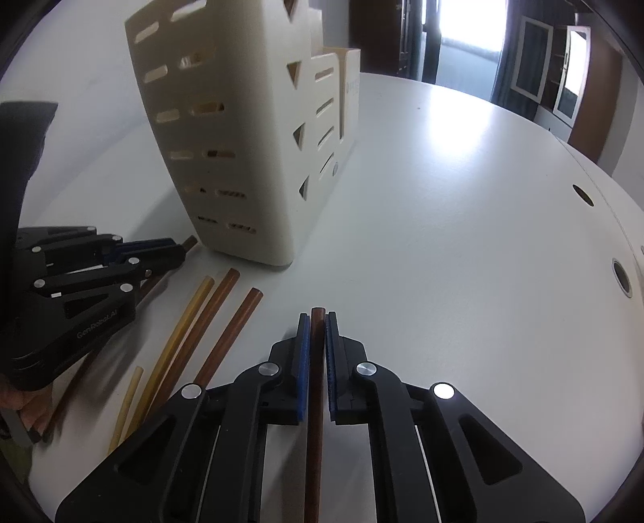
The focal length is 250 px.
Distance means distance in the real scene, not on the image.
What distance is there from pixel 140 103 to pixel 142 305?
698 millimetres

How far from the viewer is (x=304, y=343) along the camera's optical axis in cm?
9.8

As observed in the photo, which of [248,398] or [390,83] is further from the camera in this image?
[390,83]

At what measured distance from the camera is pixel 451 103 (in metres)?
0.41

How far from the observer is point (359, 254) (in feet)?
0.51

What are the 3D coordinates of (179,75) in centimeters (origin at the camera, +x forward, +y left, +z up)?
(6.4, 5.7, 7.5)

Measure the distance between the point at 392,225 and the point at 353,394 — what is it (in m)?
0.13

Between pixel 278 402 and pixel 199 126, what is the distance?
0.361 feet

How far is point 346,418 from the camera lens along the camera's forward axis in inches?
2.60

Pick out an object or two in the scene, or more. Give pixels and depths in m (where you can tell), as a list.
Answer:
- table [462,133]: 0.295 m
- windows [455,36]

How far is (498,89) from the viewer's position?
5.358ft

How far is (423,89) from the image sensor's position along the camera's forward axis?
0.48 meters

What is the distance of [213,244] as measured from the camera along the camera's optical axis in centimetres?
14.7

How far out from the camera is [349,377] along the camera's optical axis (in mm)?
78

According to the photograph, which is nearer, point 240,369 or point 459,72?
point 240,369

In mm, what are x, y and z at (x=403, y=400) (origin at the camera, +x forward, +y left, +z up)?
(64, -25, -42)

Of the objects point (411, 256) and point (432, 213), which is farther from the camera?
point (432, 213)

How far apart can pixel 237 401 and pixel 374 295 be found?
0.10 m
